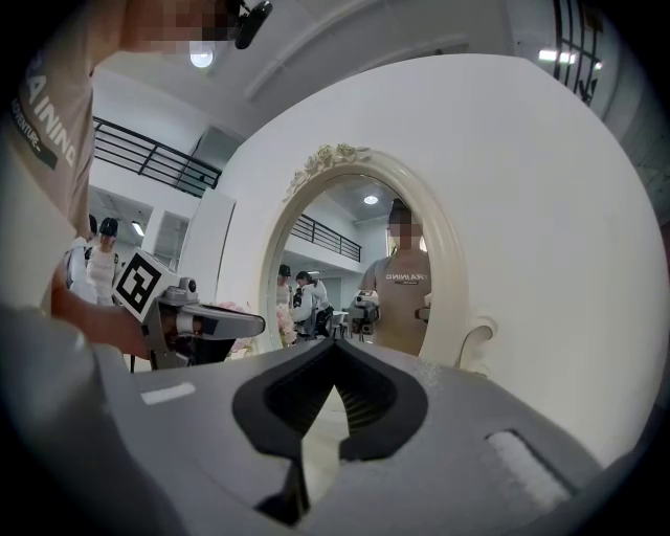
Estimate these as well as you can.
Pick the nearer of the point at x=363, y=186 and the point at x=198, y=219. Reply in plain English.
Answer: Going with the point at x=363, y=186.
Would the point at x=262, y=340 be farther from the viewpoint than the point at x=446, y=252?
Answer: Yep
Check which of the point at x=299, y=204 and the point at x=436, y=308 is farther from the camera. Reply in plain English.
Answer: It would be the point at x=299, y=204.
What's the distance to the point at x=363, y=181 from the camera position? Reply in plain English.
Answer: Depth: 33.3 cm.
